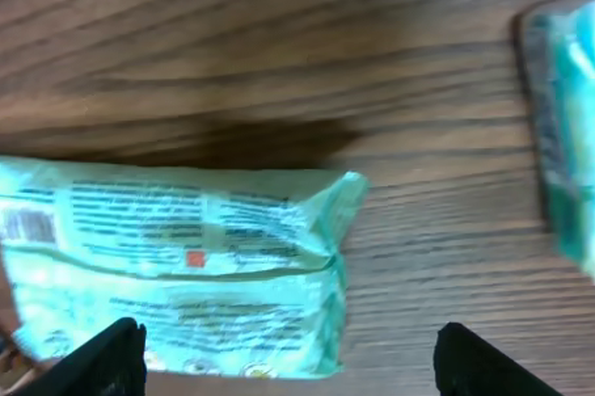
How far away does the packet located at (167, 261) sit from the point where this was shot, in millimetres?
128 mm
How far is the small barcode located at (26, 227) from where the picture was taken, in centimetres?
13.4 cm
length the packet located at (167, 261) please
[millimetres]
115 mm
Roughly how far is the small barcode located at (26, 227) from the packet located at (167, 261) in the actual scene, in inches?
1.9 in
